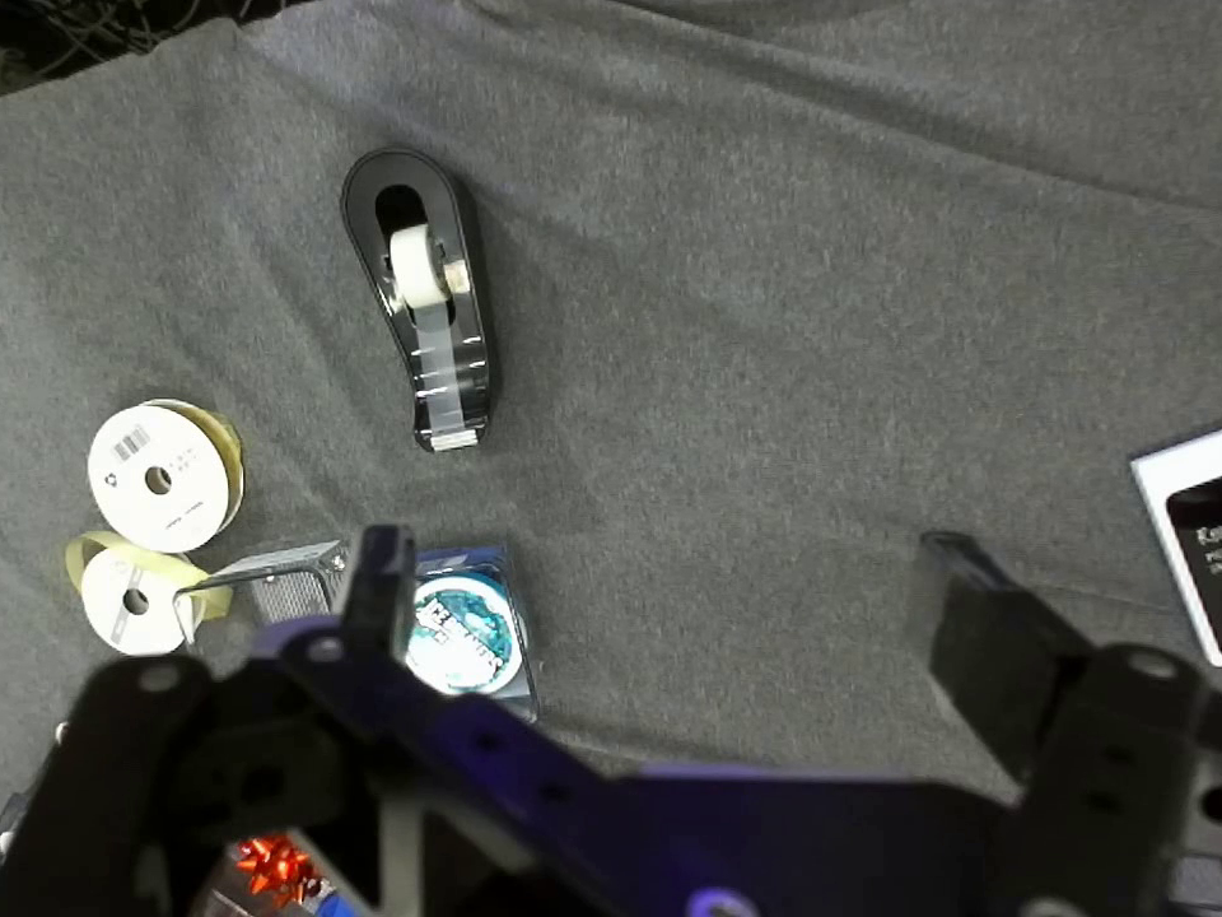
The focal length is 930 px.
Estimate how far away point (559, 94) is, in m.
0.508
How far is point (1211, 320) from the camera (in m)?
0.470
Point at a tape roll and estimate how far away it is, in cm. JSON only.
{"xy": [125, 577], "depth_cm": 63.8}
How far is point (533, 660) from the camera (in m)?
0.601
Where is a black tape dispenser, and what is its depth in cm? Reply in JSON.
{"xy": [409, 208], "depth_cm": 52.5}
